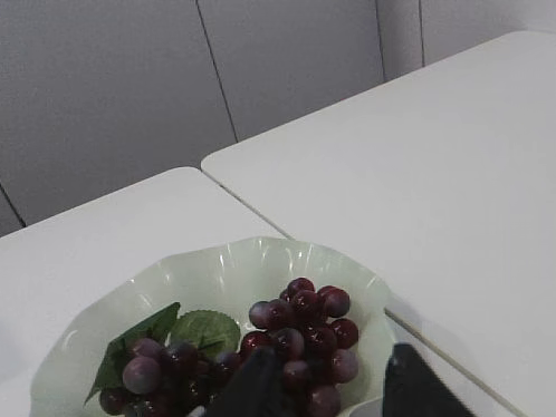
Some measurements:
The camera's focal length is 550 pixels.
[request] tcp to the plate near (74, 369) along the approach axis, how far
A rough figure will do.
[reply] 7 in
[request] Is the target, the plate near (74, 369), left or right of where the fingers are?
[reply] left
[request] In the camera on the hand, the plate near (74, 369) is how much up or down from the gripper center line? A rough figure will do.
[reply] 6 in down
